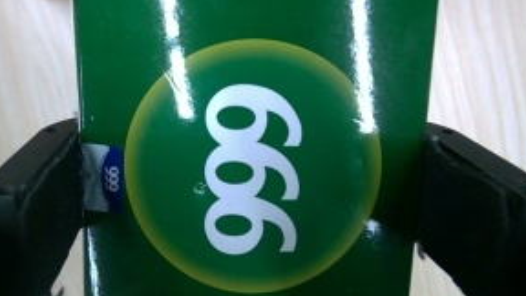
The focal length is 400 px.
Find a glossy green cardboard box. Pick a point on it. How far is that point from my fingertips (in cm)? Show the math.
Where the fingertips would meet: pixel (237, 134), depth ≈ 11.2 cm
Glossy green cardboard box: pixel (256, 61), depth ≈ 8.2 cm
Ahead = object depth − fingertip depth = 8.2 − 11.2 = -3.0 cm
Right of the fingertips ≈ 0.2 cm
Down from the fingertips ≈ -1.7 cm
Distance = √(ahead² + right² + down²) = √((-3.0)² + 0.2² + (-1.7)²) = 3.5 cm
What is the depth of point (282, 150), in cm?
8.4
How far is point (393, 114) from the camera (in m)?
0.083
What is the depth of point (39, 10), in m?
0.263
